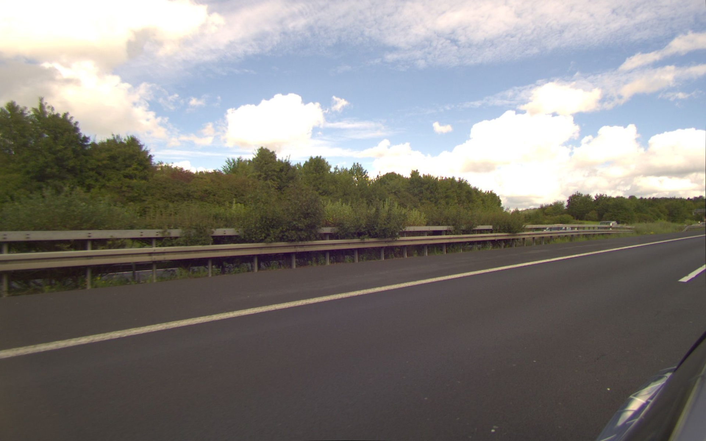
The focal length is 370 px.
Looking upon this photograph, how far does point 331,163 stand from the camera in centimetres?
6405

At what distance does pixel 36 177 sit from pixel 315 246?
2686 centimetres

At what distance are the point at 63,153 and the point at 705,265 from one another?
120ft

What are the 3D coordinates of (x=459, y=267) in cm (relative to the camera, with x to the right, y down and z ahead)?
(330, 146, 1079)

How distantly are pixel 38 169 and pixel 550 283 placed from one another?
32306 millimetres

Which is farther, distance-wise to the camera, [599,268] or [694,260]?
[694,260]

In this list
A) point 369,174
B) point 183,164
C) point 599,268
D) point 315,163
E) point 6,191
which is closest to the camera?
point 599,268

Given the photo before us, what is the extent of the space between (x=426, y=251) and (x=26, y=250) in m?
13.2

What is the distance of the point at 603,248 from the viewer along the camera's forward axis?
1804 centimetres

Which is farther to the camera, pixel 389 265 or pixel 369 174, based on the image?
pixel 369 174

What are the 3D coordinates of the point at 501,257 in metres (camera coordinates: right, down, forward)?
(5.83, 1.49, 13.90)

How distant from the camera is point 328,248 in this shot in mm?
11932

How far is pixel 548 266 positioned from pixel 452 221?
17.7ft

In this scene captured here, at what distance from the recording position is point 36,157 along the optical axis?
2689 cm

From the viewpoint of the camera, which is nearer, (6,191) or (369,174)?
(6,191)

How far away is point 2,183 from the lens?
2454 cm

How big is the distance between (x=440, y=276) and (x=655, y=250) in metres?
14.4

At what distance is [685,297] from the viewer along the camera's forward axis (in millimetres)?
6967

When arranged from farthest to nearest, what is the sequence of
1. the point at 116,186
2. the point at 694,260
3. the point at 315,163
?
the point at 315,163 → the point at 116,186 → the point at 694,260

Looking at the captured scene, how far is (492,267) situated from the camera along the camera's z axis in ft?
35.4

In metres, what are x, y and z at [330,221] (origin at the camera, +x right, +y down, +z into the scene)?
(-0.60, 0.16, 12.61)

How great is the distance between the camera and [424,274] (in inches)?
370

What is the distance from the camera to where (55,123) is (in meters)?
28.0
